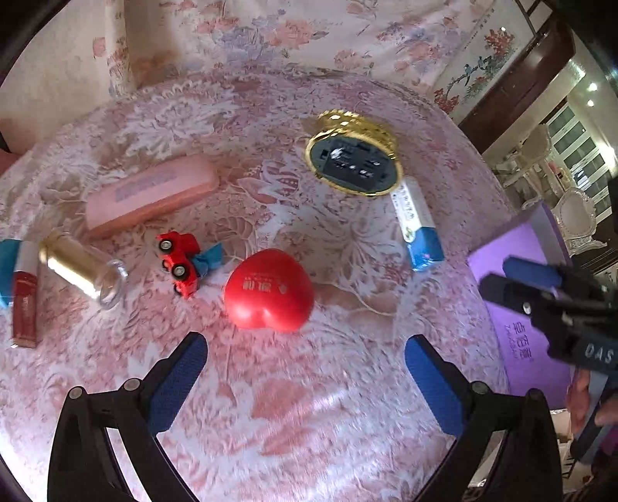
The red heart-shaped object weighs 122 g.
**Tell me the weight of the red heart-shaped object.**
122 g

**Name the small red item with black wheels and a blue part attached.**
A toy vehicle

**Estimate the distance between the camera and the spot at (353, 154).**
212 millimetres

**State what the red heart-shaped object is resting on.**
The table with the patterned cloth

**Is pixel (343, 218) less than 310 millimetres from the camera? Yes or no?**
Yes

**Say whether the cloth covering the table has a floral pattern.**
Yes, the cloth has a floral pattern.

